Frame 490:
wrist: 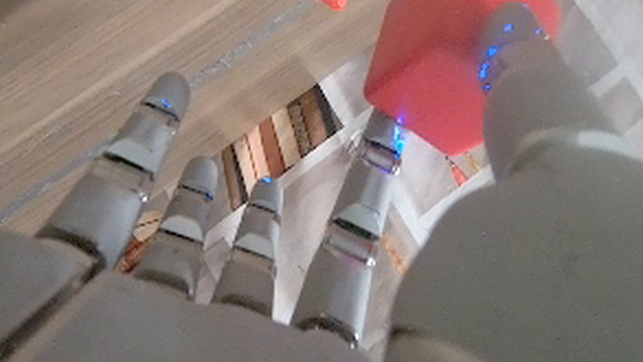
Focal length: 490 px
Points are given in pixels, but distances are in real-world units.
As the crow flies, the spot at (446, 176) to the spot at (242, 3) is 41 cm.
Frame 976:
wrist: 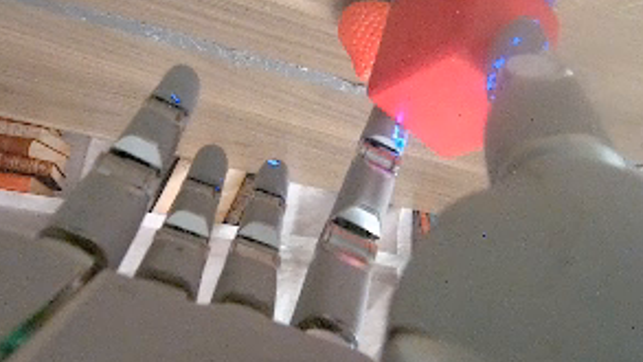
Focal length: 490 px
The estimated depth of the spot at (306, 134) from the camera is 50 cm.
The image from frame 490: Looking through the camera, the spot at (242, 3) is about 33 cm away.
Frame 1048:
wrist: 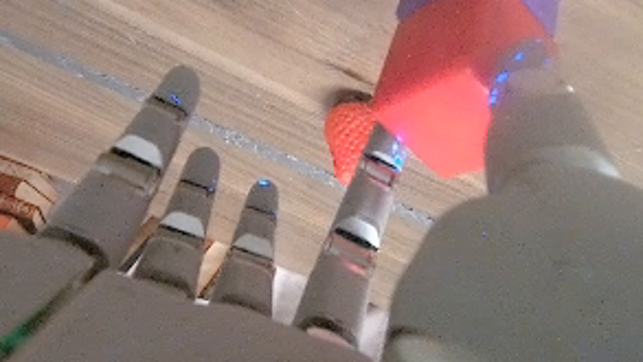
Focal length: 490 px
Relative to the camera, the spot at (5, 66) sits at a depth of 38 cm.
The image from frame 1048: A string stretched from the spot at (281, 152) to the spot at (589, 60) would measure 21 cm.
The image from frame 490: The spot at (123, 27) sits 27 cm from the camera.
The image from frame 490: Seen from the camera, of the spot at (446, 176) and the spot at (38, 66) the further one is the spot at (446, 176).
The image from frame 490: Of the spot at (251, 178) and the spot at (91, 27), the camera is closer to the spot at (91, 27).
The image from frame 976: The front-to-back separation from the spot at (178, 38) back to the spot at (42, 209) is 18 cm.
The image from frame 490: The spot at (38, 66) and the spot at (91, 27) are 3 cm apart.
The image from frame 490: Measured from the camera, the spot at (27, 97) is 26 cm away.
